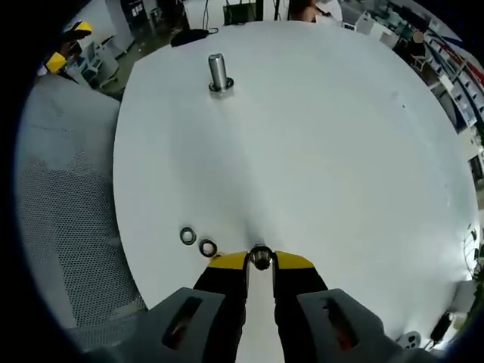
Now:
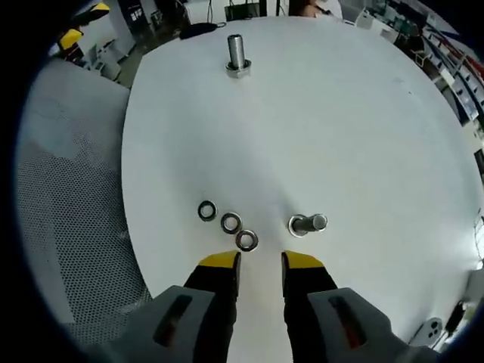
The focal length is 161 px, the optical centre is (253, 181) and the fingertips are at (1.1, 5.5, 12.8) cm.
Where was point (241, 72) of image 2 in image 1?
[224, 93]
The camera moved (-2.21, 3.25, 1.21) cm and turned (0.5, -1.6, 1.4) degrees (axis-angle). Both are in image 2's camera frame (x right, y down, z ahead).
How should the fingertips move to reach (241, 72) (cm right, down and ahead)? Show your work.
Match in image 1: (224, 93)
Lens distortion: too large to triangulate
Estimated depth ≈ 18.6 cm
Right of the camera ≈ -1.7 cm
Down from the camera ≈ -15.2 cm
Offset = (right, down, depth) − fingertips = (-1.7, -15.2, 18.6) − (1.1, 5.5, 12.8) = (-2.8, -20.7, 5.8) cm
Between the fingers? no
